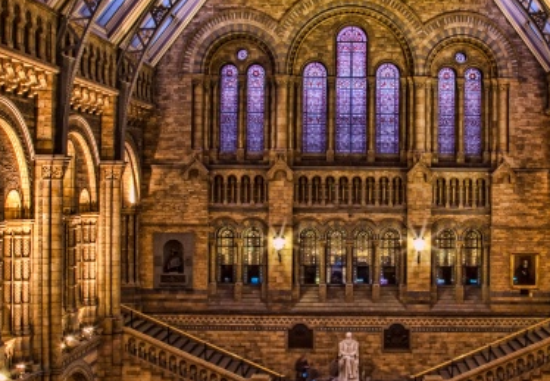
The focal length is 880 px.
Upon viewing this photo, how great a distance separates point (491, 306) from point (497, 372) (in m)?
5.59

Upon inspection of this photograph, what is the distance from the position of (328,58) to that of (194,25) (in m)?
5.17

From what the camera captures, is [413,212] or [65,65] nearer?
[65,65]

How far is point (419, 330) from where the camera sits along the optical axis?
1269 inches

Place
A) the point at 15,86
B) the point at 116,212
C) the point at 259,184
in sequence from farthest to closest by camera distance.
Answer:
the point at 259,184 > the point at 116,212 > the point at 15,86

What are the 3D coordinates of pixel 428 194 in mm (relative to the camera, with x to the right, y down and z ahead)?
(5775, 163, 32681)

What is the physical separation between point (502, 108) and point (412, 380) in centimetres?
1071

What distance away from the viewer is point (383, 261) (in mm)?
33408

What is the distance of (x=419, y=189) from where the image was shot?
32686mm

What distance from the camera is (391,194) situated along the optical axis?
33.2 m

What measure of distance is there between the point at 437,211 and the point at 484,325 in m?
4.64

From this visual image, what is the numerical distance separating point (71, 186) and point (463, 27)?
625 inches

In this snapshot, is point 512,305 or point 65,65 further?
point 512,305

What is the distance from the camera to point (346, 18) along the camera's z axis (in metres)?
33.5

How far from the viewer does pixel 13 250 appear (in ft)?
73.1

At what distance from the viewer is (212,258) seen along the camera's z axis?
3362 cm

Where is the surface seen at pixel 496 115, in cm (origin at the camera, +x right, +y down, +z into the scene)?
(835, -284, 3274)

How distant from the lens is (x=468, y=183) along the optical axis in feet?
108

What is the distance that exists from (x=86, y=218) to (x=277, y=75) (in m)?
9.85

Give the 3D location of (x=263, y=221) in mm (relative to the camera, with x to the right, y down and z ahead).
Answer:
(-400, 1184, 33632)

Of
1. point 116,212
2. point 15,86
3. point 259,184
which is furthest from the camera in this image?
point 259,184

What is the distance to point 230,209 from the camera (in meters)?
33.6

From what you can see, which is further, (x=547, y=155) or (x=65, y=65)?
(x=547, y=155)
